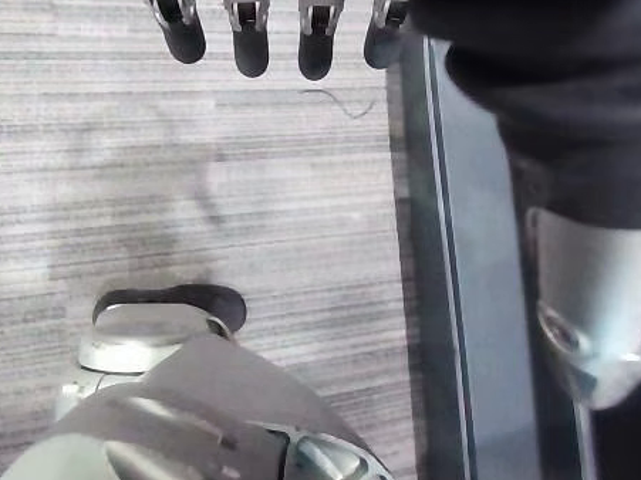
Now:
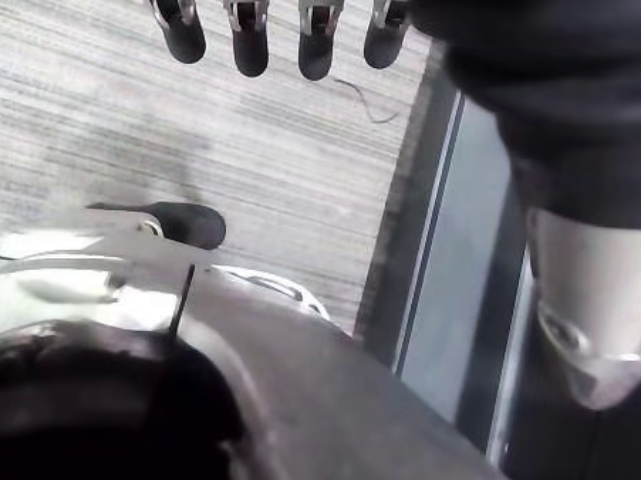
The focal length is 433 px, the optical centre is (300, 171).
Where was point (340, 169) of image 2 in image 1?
[338, 177]
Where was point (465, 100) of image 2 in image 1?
[435, 69]
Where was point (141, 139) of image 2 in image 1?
[135, 222]
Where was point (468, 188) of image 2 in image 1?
[469, 154]
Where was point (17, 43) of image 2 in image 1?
out of view
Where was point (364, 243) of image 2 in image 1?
[386, 239]
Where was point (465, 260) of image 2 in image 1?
[491, 225]
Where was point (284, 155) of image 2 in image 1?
[279, 184]
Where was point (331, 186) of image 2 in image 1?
[335, 196]
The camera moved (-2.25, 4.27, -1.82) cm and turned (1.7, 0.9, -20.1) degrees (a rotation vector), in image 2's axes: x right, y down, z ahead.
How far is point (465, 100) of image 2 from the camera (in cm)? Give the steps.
In image 1: (435, 69)
Lens distortion: small
Without the rotation = (435, 69) rotated by (-1.7, -0.9, 20.1) degrees = (451, 133)
Disparity in y = 133 - 100 = 33 px
Pixels from centre = 133 - 171 = -38 px
Depth = (focal length * move down - pixels from centre * move ahead) / disparity = (433 * 4.27 - (-38) * (-1.82)) / 33 = (1848.91 - 69.16) / 33 = 1779.75 / 33 = 53.9 cm
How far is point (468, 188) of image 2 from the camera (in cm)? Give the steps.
In image 1: (469, 154)
Lens distortion: small
Without the rotation = (469, 154) rotated by (-1.7, -0.9, 20.1) degrees = (455, 224)
Disparity in y = 224 - 188 = 36 px
Pixels from centre = 224 - 171 = 53 px
Depth = (focal length * move down - pixels from centre * move ahead) / disparity = (433 * 4.27 - 53 * (-1.82)) / 36 = (1848.91 - (-96.46)) / 36 = 1945.37 / 36 = 54.0 cm
